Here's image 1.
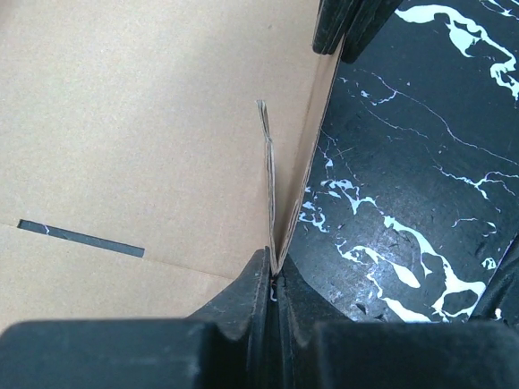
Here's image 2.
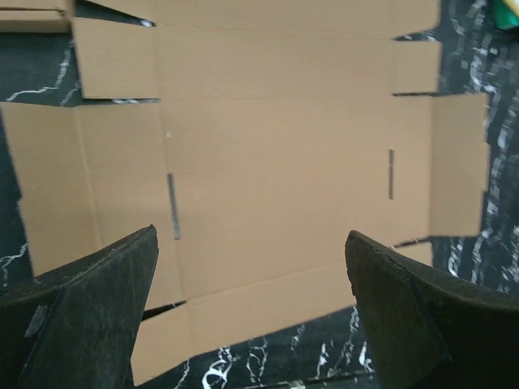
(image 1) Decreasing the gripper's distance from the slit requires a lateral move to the left.
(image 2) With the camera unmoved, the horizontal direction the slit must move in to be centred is right.
